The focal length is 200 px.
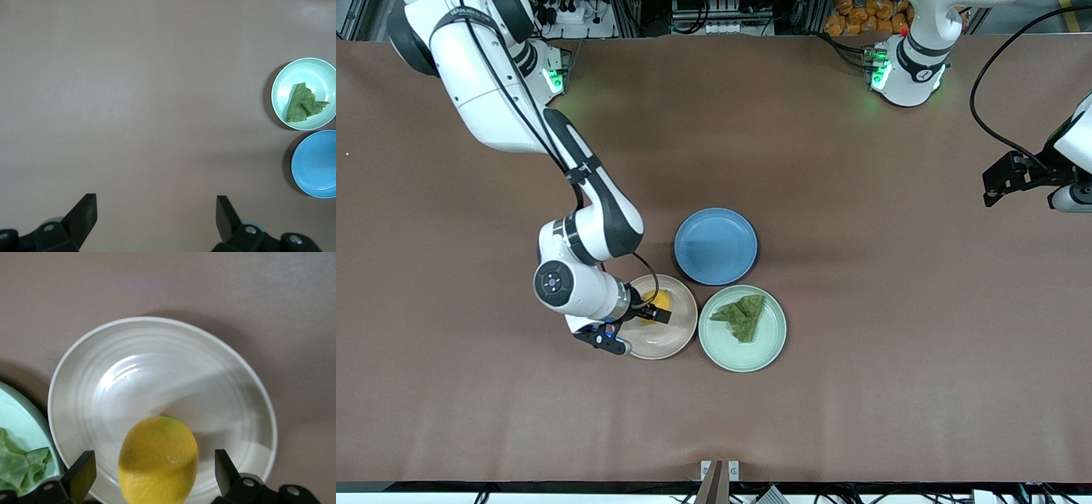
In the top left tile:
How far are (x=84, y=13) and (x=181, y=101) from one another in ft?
1.202

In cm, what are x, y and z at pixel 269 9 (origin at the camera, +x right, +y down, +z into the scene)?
(27.9, -33.1, 56.0)

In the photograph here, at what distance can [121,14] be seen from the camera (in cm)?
56.5

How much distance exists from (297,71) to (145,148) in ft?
1.584

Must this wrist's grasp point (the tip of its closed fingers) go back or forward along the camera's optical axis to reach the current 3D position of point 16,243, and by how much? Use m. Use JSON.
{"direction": "back", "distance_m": 0.063}

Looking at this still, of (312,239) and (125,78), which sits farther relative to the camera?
(312,239)

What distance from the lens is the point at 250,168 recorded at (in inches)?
23.60

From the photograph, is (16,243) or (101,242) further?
(101,242)

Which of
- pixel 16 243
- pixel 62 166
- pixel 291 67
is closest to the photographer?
pixel 16 243

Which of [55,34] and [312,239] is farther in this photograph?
[312,239]

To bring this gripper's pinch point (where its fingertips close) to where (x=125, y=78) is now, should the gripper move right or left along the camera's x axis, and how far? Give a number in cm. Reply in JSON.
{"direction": "left", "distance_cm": 11.6}

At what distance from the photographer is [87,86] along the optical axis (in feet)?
1.909

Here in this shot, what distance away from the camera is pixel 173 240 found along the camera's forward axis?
0.618 metres

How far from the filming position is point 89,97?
585 millimetres

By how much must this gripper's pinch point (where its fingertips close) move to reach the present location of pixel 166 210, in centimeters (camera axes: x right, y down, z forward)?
(0.0, 18.4, 44.6)

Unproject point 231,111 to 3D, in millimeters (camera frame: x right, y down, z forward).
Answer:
(177, -50, 585)

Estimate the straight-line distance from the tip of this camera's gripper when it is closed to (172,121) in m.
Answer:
0.433

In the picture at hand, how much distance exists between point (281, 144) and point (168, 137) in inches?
13.06

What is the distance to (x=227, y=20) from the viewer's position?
0.564 m

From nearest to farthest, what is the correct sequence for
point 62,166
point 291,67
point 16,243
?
point 16,243 < point 291,67 < point 62,166

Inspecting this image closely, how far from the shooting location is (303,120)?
0.575 m

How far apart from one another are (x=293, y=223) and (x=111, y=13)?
32.19 inches

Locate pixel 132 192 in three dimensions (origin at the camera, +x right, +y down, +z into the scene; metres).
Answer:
(-0.111, 0.192, 0.607)

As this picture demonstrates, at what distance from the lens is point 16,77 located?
58.1cm

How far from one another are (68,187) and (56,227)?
567mm

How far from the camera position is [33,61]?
57.7 centimetres

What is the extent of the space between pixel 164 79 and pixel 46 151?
0.409 metres
